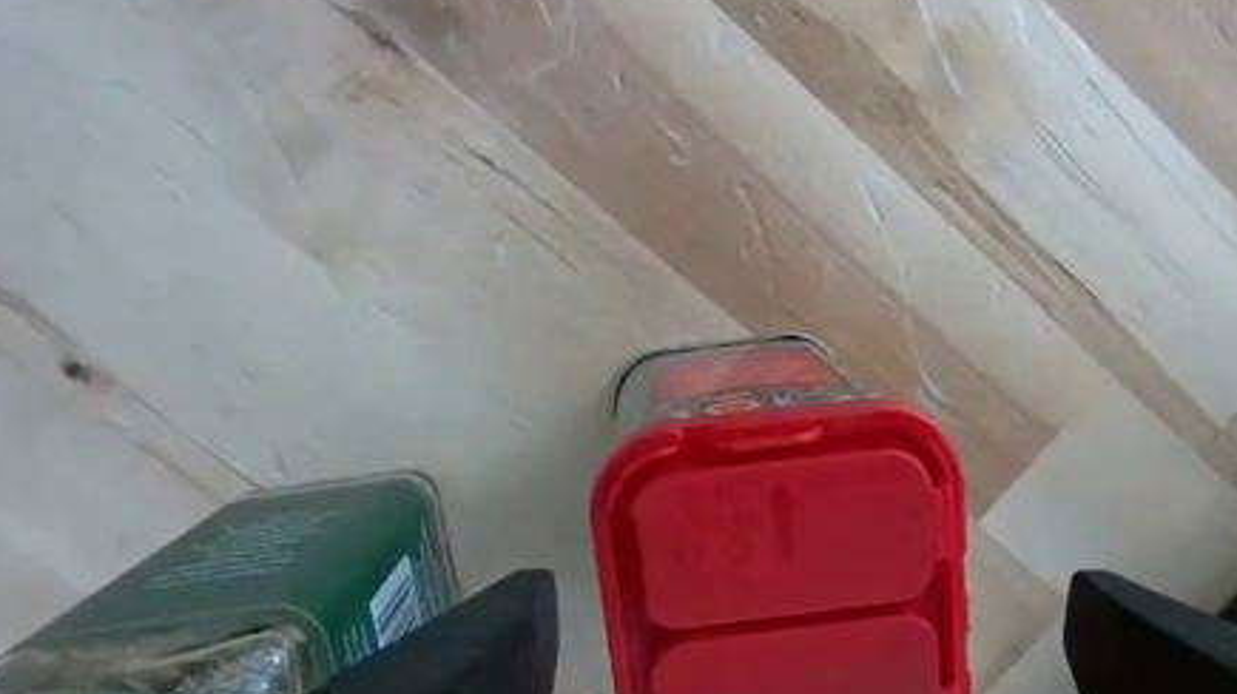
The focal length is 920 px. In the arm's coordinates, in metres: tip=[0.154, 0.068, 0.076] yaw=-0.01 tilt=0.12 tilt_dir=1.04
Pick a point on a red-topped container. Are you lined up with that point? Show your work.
Red-topped container: at (780, 641)
Spot straight below the gripper: (813, 583)
Gap right in the picture ≈ -0.004 m
Gap up in the picture ≈ -0.008 m
Picture right, in the arm's axes = (cos(yaw), sin(yaw)) = (cos(-0.01), sin(-0.01)) = (1.000, -0.010)
Picture up, in the arm's axes = (-sin(yaw), cos(yaw)) = (0.010, 1.000)
Move = gap right × picture right + gap up × picture up = -0.004 × (1.000, -0.010) + (-0.008) × (0.010, 1.000) = (-0.004, -0.008) m
New position = tip + move = (0.154, 0.068) + (-0.004, -0.008) = (0.150, 0.060) m
Distance to move = √((-0.004)² + (-0.008)²) = 0.009 m
Lined up (within 0.02 m)? 0.009 < 0.02, so yes
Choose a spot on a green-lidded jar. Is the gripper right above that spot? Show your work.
Green-lidded jar: at (231, 632)
Spot straight below the gripper: (813, 583)
Gap right in the picture ≈ -0.073 m
Gap up in the picture ≈ -0.007 m
Picture right, in the arm's axes = (cos(yaw), sin(yaw)) = (cos(-0.01), sin(-0.01)) = (1.000, -0.010)
Picture up, in the arm's axes = (-sin(yaw), cos(yaw)) = (0.010, 1.000)
Move = gap right × picture right + gap up × picture up = -0.073 × (1.000, -0.010) + (-0.007) × (0.010, 1.000) = (-0.073, -0.006) m
New position = tip + move = (0.154, 0.068) + (-0.073, -0.006) = (0.081, 0.062) m
Distance to move = √((-0.073)² + (-0.006)²) = 0.073 m
Lined up (within 0.02 m)? 0.073 ≥ 0.02, so no
